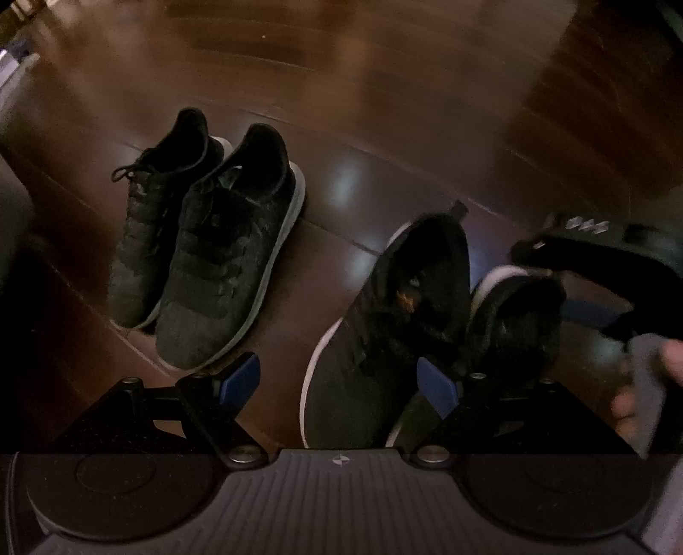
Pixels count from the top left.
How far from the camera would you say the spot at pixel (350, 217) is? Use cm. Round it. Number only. 36
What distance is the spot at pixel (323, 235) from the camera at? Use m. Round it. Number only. 0.36
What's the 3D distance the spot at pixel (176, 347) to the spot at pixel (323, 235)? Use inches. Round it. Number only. 8
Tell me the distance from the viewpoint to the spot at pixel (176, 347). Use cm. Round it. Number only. 30
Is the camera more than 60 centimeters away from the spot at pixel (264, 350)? No.
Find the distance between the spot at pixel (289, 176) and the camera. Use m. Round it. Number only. 0.30
